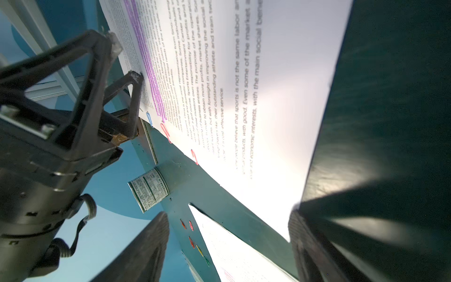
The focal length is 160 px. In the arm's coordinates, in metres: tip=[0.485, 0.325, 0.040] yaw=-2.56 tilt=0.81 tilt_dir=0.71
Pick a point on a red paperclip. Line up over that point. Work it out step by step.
Red paperclip: at (163, 127)
Spot straight below the gripper: (255, 193)
Error right in the image ≈ -0.150 m
Error up in the image ≈ -0.013 m, after correcting for the viewing angle (in raw pixels, the point is above the landing spot)
Image right, in the arm's axes = (cos(yaw), sin(yaw)) = (cos(-2.56), sin(-2.56)) = (-0.836, -0.549)
Image up, in the arm's axes = (-sin(yaw), cos(yaw)) = (0.549, -0.836)
Move = error right · image right + error up · image up = -0.150 · (-0.836, -0.549) + (-0.013) · (0.549, -0.836) = (0.118, 0.093) m
Goal = tip + move = (0.485, 0.325) + (0.118, 0.093) = (0.603, 0.418) m
Distance to move = √(0.118² + 0.093²) = 0.150 m
Already lined up (within 0.02 m)? 0.150 ≥ 0.02, so no
